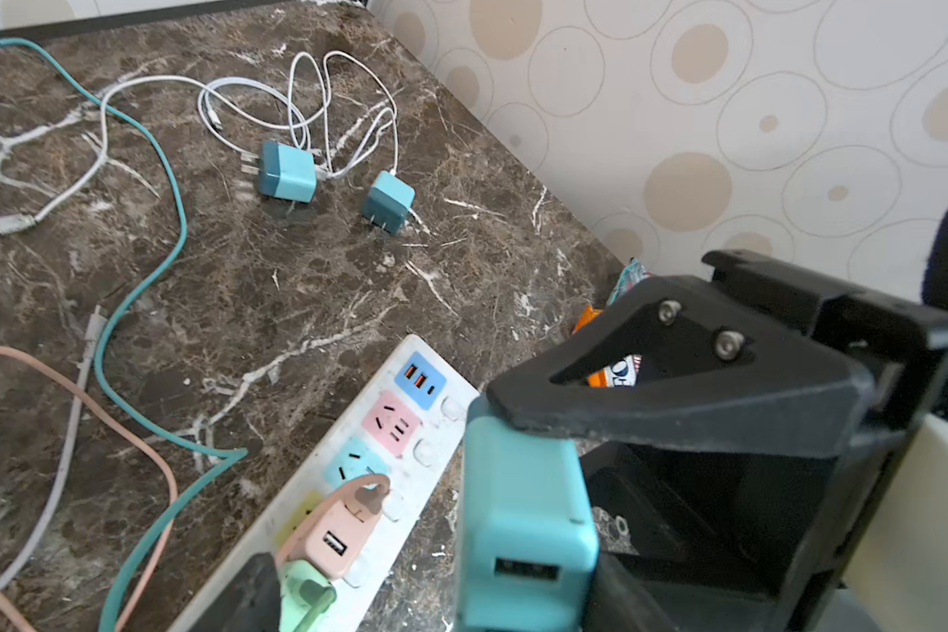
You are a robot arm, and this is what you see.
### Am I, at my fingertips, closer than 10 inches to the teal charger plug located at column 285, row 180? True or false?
False.

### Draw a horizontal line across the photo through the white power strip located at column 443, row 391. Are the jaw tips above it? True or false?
False.

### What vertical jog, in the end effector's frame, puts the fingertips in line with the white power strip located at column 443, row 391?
4.5 inches down.

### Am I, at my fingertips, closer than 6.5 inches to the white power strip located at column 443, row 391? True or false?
False.

